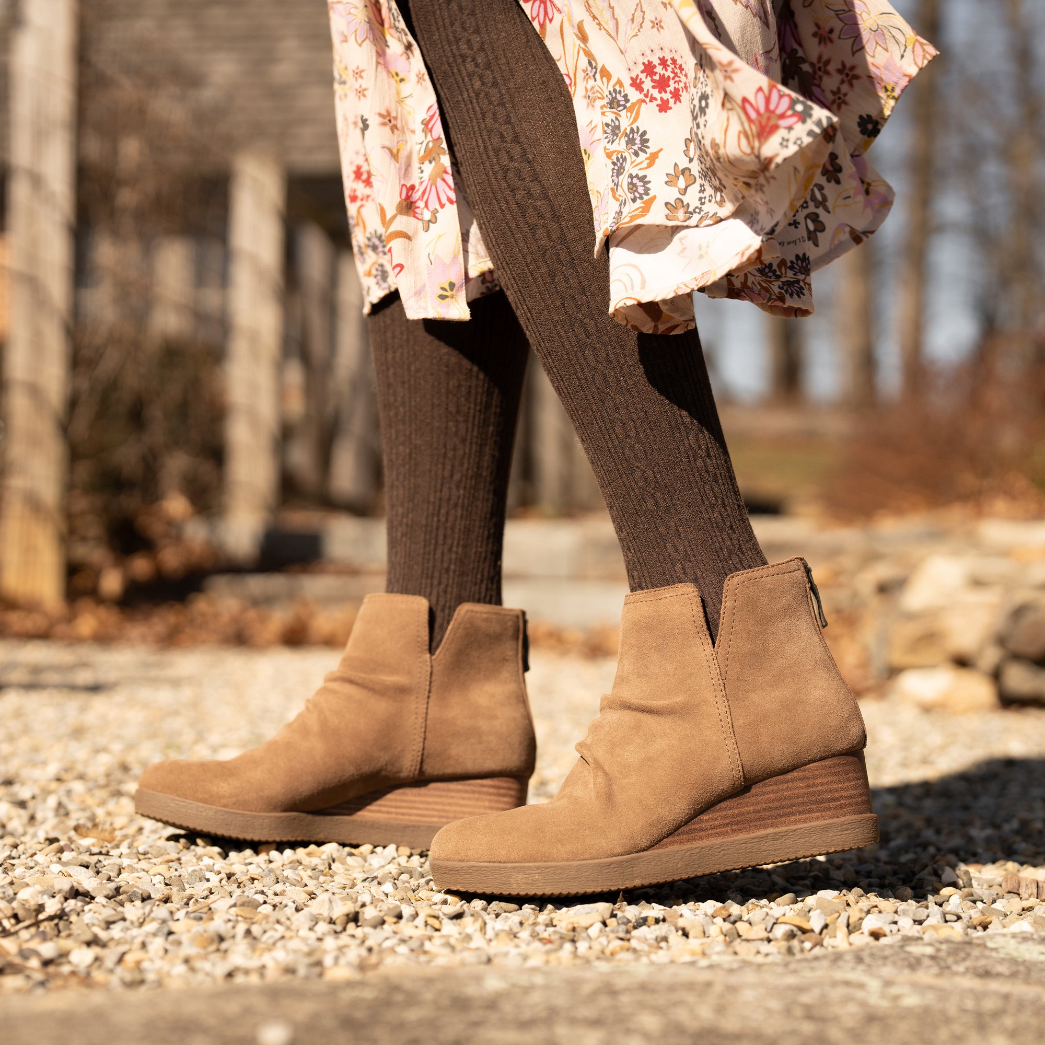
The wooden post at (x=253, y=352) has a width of 0.1 meters.
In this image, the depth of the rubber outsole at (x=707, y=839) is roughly 1.0 meters.
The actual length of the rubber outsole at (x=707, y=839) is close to 0.3 meters.
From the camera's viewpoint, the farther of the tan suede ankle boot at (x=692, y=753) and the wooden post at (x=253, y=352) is the wooden post.
